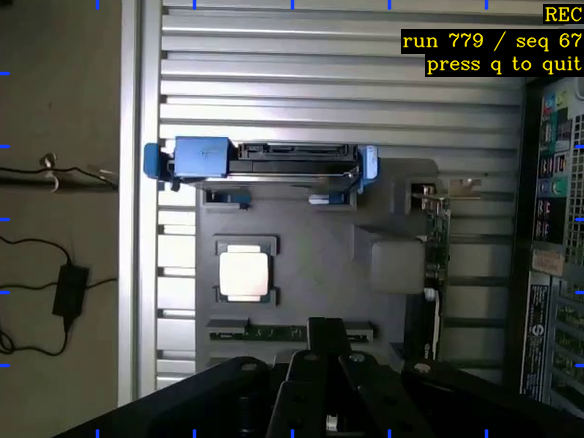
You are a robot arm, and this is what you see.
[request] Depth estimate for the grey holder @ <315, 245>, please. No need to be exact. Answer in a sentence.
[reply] Along the camera's viewing axis, the grey holder @ <315, 245> is 339 millimetres out.
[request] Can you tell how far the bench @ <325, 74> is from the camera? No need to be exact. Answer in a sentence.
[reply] Seen from the camera, the bench @ <325, 74> lies at a depth of 342 millimetres.
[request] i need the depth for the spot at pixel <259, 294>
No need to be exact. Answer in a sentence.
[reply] In this image, the depth of the spot at pixel <259, 294> is roughly 329 millimetres.
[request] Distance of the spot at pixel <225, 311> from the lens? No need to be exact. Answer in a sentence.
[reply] By my estimate, the spot at pixel <225, 311> is 341 millimetres from the camera.
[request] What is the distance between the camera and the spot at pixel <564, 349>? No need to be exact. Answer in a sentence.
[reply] From the lens, the spot at pixel <564, 349> is about 303 millimetres away.
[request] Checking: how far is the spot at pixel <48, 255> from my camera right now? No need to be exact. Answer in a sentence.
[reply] From the lens, the spot at pixel <48, 255> is about 1242 millimetres away.
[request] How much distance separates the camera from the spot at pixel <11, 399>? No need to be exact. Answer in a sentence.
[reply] The camera's distance to the spot at pixel <11, 399> comes out to 1275 millimetres.
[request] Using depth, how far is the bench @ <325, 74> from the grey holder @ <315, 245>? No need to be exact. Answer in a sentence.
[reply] The vector from the bench @ <325, 74> to the grey holder @ <315, 245> has a length of 156 millimetres.
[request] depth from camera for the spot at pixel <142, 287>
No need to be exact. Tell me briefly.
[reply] The depth of the spot at pixel <142, 287> is 354 millimetres.
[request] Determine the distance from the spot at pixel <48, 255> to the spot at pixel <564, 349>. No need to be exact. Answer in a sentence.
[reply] The estimated distance from the spot at pixel <564, 349> to the spot at pixel <48, 255> is 1392 millimetres.
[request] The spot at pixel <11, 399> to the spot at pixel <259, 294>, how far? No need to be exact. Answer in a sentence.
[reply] Taking depth into account, the spot at pixel <11, 399> and the spot at pixel <259, 294> are 1434 millimetres apart.
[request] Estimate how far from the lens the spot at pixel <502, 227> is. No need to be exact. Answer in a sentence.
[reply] Measured from the camera, the spot at pixel <502, 227> is 340 millimetres away.
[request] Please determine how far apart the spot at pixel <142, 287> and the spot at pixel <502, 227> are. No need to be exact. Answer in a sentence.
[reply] The Euclidean distance from the spot at pixel <142, 287> to the spot at pixel <502, 227> measures 337 millimetres.
